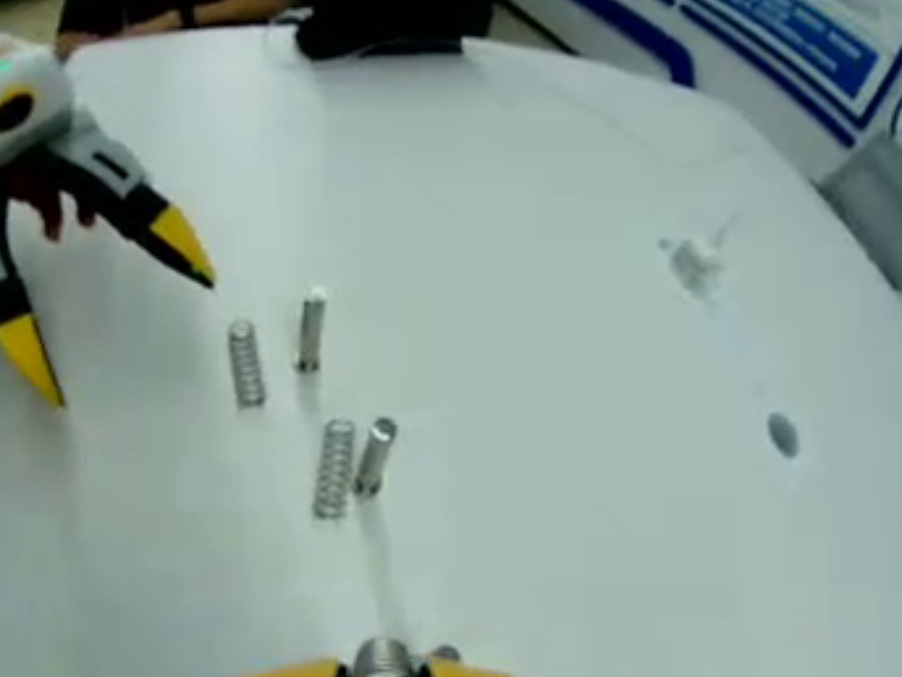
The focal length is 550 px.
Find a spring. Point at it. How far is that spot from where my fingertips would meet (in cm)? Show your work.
Where the fingertips would meet: at (403, 656), depth ~ 12.5 cm
Spring: at (334, 478), depth ~ 28.0 cm
Ahead = object depth - fingertip depth = 28.0 - 12.5 = 15.5 cm
Right of the fingertips ~ -3.1 cm
Down from the fingertips ~ -2.3 cm
Total distance = sqrt(ahead**2 + right**2 + down**2) = sqrt(15.5**2 + (-3.1)**2 + (-2.3)**2) = 16.0 cm
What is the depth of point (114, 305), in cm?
31.9
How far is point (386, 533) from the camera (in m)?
0.271
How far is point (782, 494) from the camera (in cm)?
33.2
